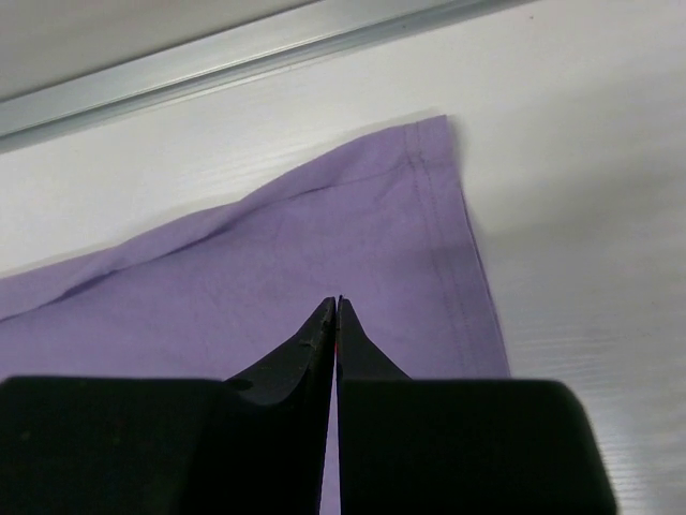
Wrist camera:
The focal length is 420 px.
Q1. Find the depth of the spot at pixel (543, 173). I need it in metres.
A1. 0.194 metres

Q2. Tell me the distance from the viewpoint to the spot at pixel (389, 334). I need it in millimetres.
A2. 212 millimetres

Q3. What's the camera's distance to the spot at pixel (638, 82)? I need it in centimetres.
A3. 18.5 centimetres

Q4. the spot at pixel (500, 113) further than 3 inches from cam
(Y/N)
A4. Y

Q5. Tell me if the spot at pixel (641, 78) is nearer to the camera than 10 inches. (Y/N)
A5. Y

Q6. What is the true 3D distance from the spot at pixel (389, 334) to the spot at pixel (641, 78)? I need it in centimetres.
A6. 16.3 centimetres

